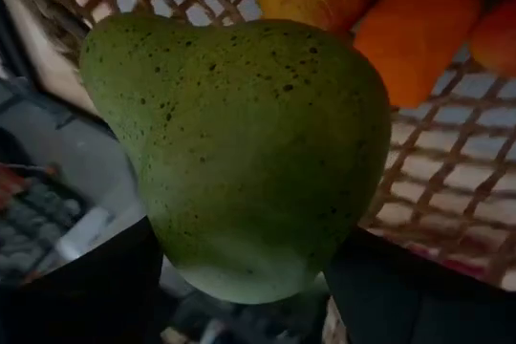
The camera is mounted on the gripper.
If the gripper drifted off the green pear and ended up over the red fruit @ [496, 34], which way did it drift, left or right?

Right.

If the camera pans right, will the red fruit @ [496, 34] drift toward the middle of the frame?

Yes.

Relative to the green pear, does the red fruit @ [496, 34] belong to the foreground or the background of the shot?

The background.

